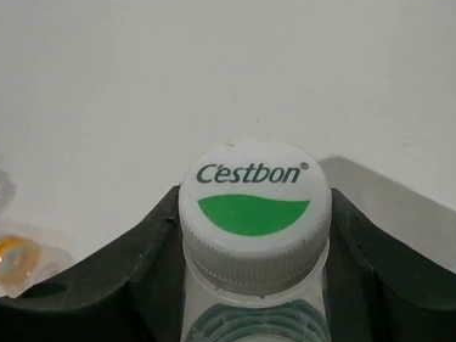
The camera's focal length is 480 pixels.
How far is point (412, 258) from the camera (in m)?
0.09
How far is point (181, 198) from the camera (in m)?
0.12
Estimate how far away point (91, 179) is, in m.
0.61
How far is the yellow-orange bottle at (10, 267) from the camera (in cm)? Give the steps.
Actual span ≈ 6.3 cm
Endpoints: (4, 289), (21, 237)
Span in pixels = √((21 - 4)² + (289 - 237)²) = 55 px
Depth = focal length × actual span / span in pixels = 480 × 6.3 / 55 = 55.0 cm
